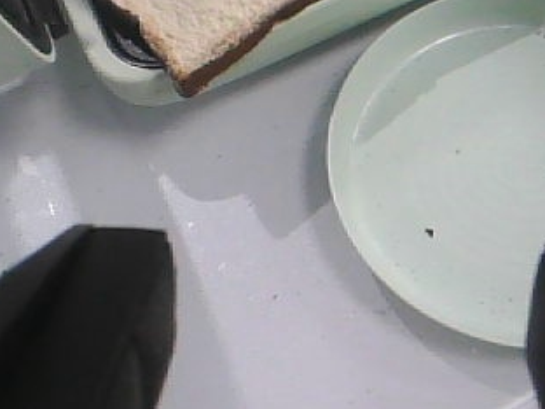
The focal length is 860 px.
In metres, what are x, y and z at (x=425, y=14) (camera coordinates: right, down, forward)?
(0.078, -0.096, 0.428)

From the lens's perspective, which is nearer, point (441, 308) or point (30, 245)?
point (441, 308)

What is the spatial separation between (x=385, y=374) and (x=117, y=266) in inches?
11.32

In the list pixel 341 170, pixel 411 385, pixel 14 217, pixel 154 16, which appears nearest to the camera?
pixel 154 16

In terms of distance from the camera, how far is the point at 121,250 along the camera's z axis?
0.115 m

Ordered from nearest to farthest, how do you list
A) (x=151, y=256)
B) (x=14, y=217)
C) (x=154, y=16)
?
(x=151, y=256)
(x=154, y=16)
(x=14, y=217)

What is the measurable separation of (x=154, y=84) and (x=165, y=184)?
62 millimetres

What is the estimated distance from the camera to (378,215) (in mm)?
407

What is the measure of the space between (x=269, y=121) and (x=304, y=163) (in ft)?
0.098

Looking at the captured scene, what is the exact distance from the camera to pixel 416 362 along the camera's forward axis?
38.2 centimetres

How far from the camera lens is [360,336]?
1.280ft

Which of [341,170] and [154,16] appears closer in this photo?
[154,16]

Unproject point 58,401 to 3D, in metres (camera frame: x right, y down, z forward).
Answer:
(-0.020, 0.019, 0.089)

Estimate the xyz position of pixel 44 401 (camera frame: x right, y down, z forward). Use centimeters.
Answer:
(-2.2, 1.9, 8.9)

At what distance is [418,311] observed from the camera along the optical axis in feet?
1.275

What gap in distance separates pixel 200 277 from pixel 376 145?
0.343ft

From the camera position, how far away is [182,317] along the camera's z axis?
0.405 meters

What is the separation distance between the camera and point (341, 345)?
390 millimetres

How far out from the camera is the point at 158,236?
0.119 meters

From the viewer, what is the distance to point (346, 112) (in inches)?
16.39

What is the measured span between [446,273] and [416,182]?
0.154 feet

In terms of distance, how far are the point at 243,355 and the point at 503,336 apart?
0.374ft

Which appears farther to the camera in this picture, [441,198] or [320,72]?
[320,72]
